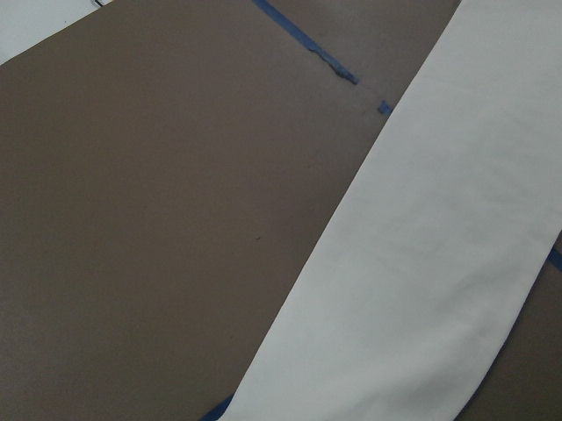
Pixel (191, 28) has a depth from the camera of 0.392 meters.
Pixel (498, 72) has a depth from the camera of 0.324 meters.
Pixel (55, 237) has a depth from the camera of 0.314 meters.
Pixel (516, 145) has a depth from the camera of 0.294 meters.
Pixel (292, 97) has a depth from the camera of 0.340 meters.
